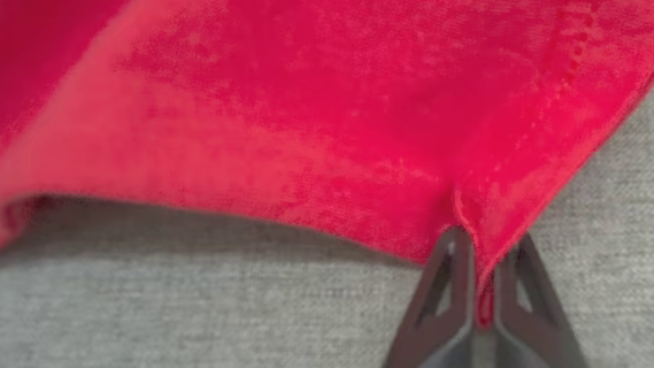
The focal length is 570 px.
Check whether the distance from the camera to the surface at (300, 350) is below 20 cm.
Yes
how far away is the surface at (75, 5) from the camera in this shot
Depth: 10.6 cm.
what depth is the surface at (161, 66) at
It's roughly 9.9 cm from the lens.
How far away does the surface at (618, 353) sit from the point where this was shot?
Its depth is about 8.4 cm.
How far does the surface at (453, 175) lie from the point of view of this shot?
Roughly 9.7 cm from the viewpoint.
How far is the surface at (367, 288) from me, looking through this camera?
I'd say 10.0 cm.
